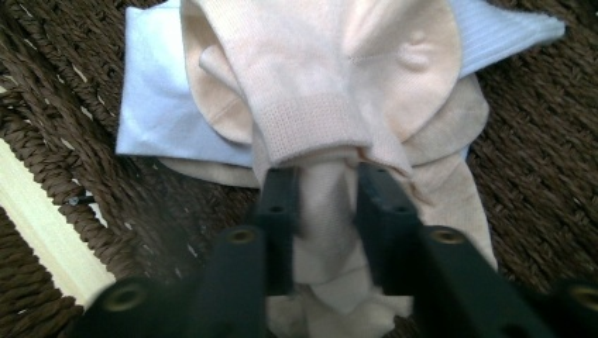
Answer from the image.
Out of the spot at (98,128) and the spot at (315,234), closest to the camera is the spot at (315,234).
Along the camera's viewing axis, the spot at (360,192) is 9.1 cm out.
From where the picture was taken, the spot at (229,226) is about 16.6 cm away.
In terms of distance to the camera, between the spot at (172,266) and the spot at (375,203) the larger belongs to the spot at (172,266).
